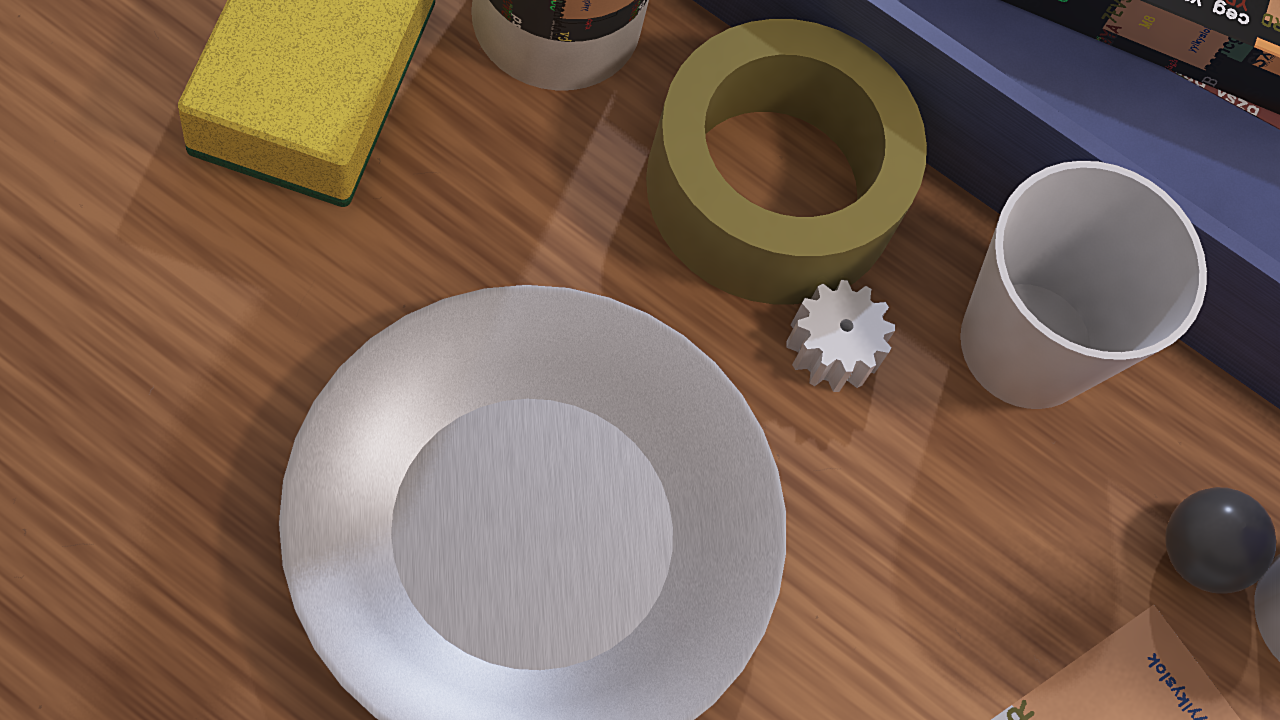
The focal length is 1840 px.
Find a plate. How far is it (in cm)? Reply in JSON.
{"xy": [532, 515], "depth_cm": 72.5}
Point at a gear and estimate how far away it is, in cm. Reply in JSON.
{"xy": [840, 336], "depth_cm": 75.2}
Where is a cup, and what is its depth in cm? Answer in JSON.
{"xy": [1080, 283], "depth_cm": 78.2}
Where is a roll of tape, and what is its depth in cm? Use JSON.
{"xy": [813, 93], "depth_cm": 79.4}
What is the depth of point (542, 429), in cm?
73.9
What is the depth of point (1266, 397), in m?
0.79
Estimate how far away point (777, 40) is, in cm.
77.2
